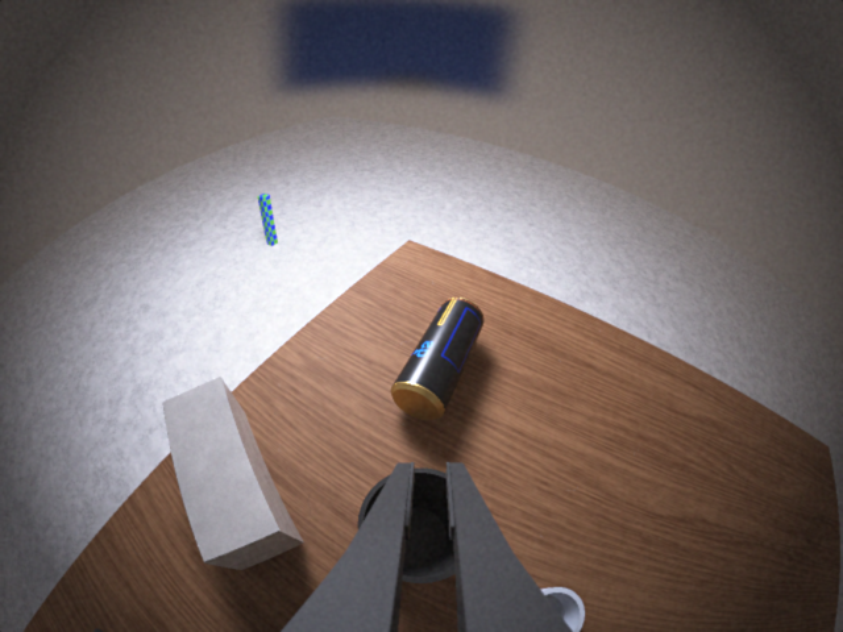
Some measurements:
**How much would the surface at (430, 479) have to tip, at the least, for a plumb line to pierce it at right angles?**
Approximately 87 deg.

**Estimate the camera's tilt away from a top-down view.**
Approximately 46 deg.

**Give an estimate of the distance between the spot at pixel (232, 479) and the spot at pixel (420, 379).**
Approximately 6.7 in.

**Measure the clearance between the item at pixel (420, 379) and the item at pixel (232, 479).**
Approximately 5.2 in.

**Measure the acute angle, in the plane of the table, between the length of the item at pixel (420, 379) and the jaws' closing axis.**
Approximately 67 deg.

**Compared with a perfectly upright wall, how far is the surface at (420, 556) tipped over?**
Approximately 90 deg.

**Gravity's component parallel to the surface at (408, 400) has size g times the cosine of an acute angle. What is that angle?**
Approximately 0 deg.

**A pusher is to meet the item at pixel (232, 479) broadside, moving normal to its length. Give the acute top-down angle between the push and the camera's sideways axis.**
Approximately 40 deg.

